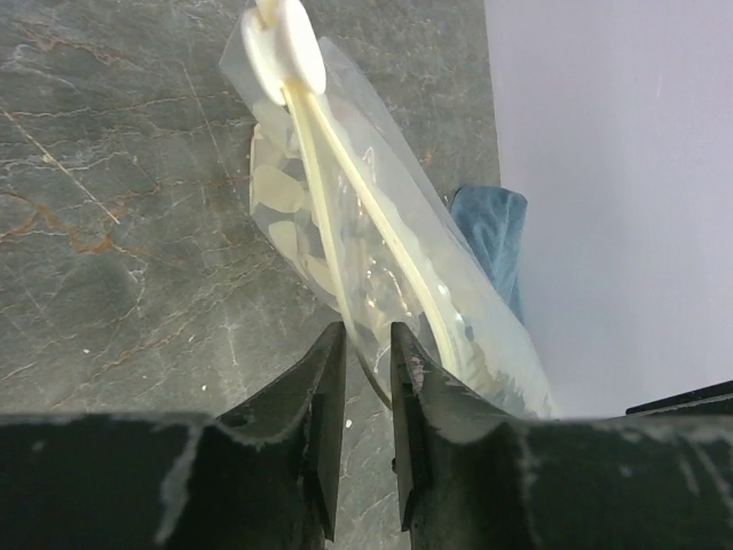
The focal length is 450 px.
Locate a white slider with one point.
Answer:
[286,34]

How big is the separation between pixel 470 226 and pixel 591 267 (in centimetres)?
28.8

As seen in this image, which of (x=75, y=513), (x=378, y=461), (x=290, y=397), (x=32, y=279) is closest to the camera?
(x=75, y=513)

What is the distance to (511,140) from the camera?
727 mm

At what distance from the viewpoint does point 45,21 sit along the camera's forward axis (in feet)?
0.585

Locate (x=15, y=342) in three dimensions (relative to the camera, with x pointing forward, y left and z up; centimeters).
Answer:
(16.4, 13.3, -2.5)

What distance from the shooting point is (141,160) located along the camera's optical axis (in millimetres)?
209

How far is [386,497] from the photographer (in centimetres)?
37.5

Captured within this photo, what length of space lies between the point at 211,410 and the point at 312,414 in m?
0.177

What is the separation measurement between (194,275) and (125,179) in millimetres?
56

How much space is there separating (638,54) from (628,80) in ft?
0.117

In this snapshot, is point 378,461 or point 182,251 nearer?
point 182,251

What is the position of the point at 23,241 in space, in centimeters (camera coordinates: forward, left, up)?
(16.8, 13.3, 1.3)

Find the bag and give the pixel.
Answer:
(378, 218)

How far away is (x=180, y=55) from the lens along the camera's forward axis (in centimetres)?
23.0

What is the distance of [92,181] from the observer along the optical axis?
19.0 cm

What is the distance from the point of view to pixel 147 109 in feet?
0.698

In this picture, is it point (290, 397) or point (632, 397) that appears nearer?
point (290, 397)

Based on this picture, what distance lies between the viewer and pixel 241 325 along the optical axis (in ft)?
0.835
